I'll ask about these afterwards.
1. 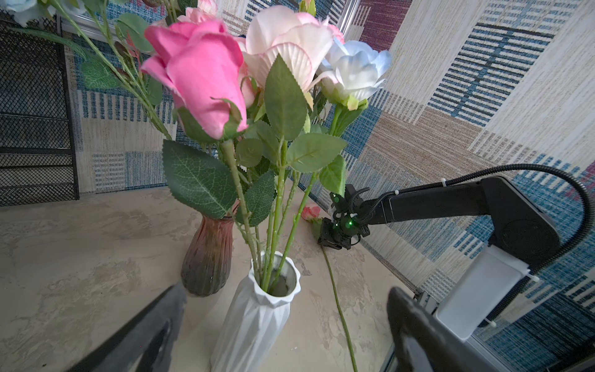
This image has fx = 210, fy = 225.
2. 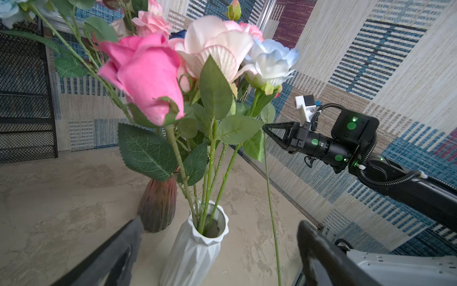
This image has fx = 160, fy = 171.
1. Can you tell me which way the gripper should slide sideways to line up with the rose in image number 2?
left
